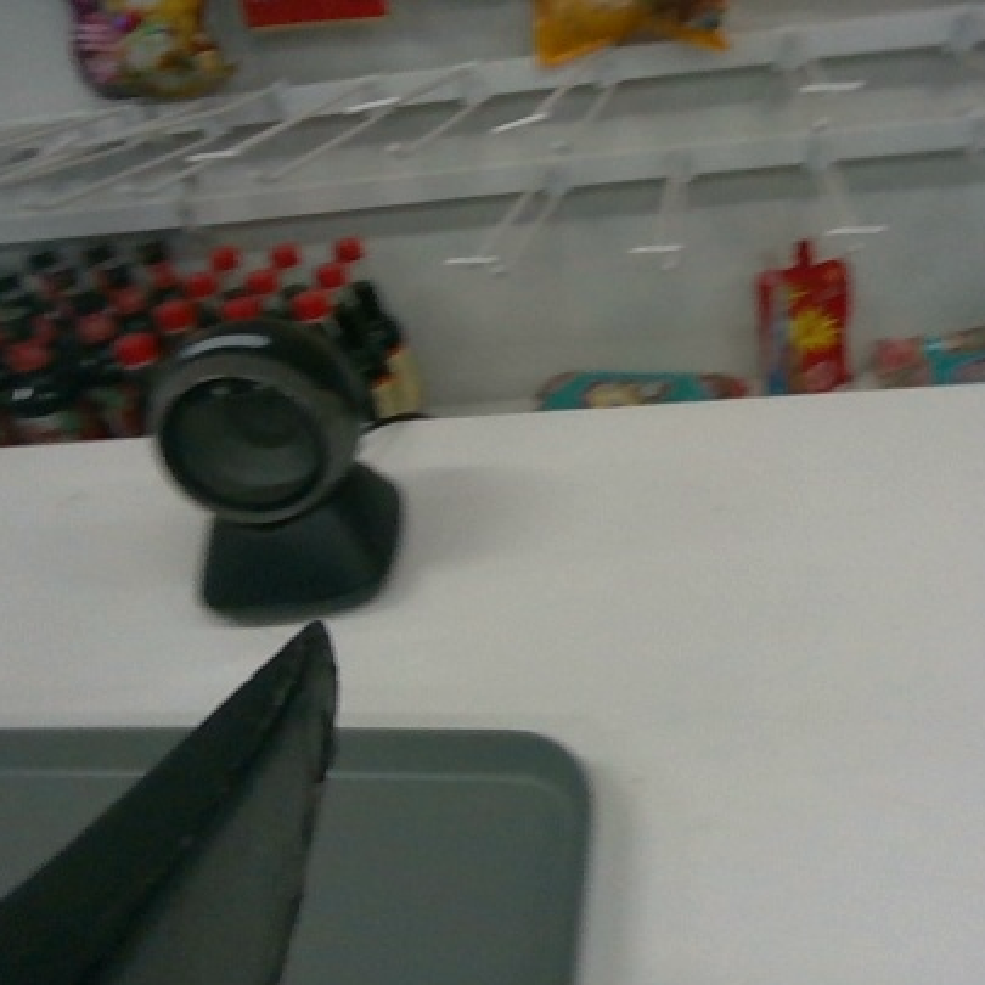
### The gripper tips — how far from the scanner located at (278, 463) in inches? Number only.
14.9

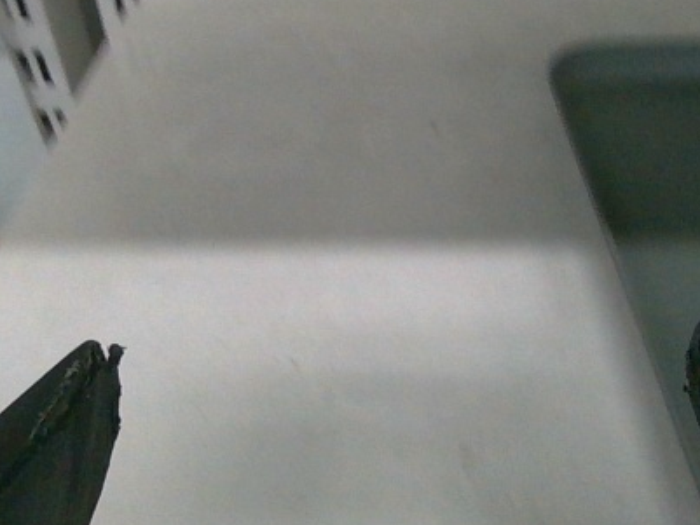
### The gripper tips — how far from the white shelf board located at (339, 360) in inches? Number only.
5.3

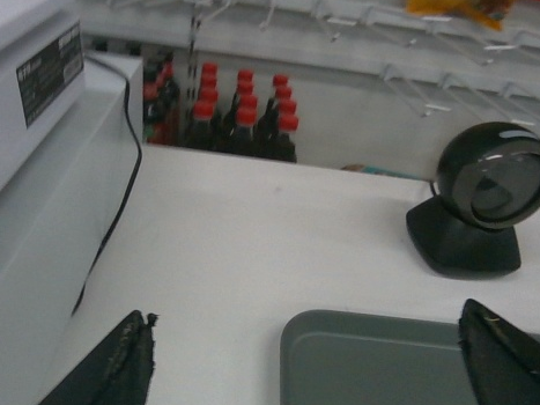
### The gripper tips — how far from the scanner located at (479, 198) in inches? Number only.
14.3

